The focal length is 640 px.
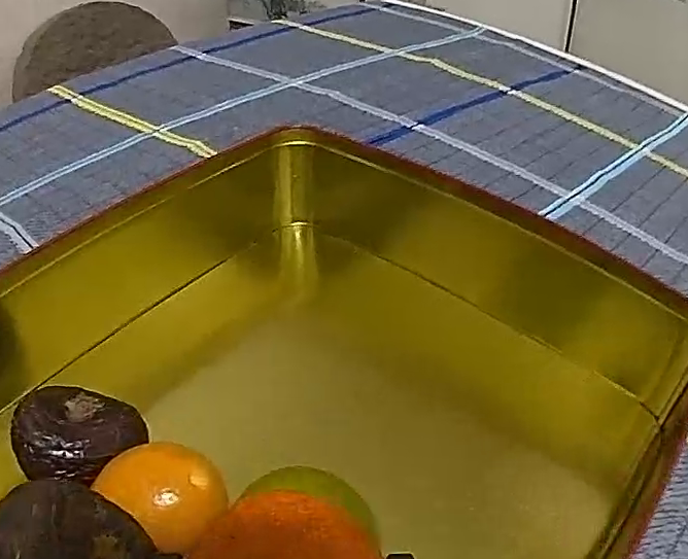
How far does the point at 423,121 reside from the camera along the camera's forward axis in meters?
0.37

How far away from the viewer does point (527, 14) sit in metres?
1.07

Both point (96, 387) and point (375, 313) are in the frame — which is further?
point (375, 313)

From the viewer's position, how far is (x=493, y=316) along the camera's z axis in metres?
0.23

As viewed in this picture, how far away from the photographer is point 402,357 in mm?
215

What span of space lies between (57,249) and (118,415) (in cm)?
5.8

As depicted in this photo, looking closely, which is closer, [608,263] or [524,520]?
[524,520]

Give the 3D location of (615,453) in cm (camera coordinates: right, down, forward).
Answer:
(8.9, 5.2, 18.6)

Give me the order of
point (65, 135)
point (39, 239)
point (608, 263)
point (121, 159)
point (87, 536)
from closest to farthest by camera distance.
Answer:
1. point (87, 536)
2. point (608, 263)
3. point (39, 239)
4. point (121, 159)
5. point (65, 135)

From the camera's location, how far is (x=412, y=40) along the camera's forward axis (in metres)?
0.51

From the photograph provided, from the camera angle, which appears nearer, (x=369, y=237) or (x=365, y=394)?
(x=365, y=394)

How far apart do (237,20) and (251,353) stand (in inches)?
66.18

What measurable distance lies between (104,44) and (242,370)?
1495 mm

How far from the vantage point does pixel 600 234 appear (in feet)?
0.95

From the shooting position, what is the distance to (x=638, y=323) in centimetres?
19.0

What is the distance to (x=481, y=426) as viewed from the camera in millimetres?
192

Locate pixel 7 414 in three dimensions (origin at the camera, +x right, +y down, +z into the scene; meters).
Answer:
(-0.111, 0.041, 0.184)

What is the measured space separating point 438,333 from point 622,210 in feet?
0.50

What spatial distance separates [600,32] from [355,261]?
3.034 feet

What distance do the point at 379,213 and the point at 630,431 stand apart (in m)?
0.12

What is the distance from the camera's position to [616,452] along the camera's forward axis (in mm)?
186

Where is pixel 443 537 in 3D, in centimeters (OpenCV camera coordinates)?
(2.8, 6.9, 16.2)

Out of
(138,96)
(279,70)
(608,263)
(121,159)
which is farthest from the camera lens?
(279,70)
